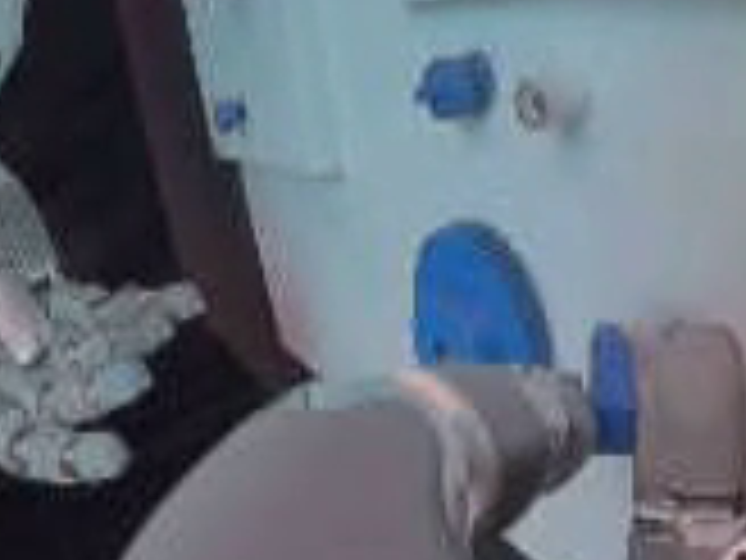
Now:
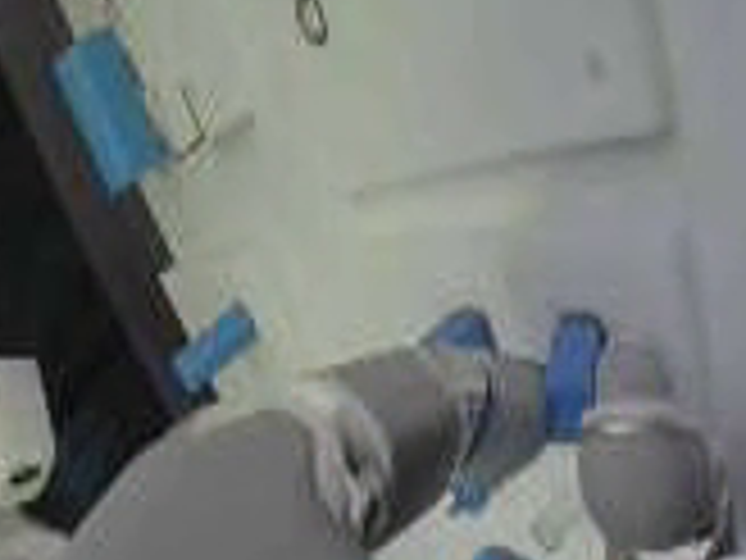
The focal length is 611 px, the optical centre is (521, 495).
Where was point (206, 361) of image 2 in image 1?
out of view
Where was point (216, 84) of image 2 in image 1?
out of view
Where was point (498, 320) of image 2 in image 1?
out of view
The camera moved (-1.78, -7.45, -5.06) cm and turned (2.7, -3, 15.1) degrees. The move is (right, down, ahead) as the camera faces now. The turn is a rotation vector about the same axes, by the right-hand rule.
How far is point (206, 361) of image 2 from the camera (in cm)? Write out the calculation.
Same point in image 1: out of view, so can't triangulate
Depth: about 24.5 cm
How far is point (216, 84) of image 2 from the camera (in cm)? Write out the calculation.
Same point in image 1: out of view, so can't triangulate
Depth: about 17.4 cm
